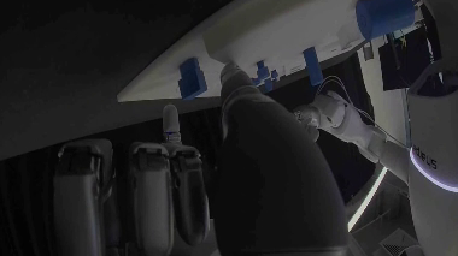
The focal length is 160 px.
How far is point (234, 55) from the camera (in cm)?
11.9
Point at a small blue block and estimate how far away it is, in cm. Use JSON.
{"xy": [193, 83], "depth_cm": 13.2}
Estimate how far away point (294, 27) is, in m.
0.097
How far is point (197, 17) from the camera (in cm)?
9.6
